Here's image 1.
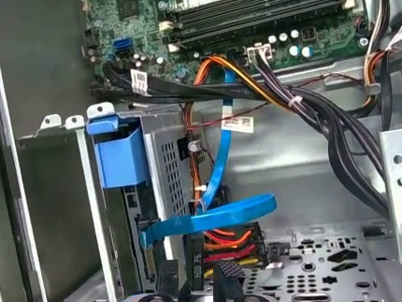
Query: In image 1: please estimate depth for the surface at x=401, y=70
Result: 0.236 m
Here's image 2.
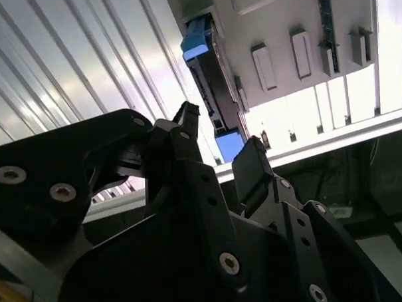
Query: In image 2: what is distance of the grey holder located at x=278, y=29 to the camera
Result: 0.303 m
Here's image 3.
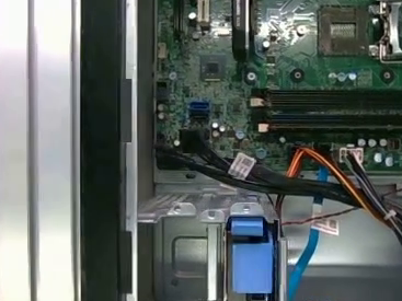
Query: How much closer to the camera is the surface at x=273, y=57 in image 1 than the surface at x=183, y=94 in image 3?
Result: 0.059 m
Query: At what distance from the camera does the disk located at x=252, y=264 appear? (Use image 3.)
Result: 0.227 m
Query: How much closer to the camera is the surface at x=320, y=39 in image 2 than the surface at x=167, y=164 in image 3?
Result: 0.059 m
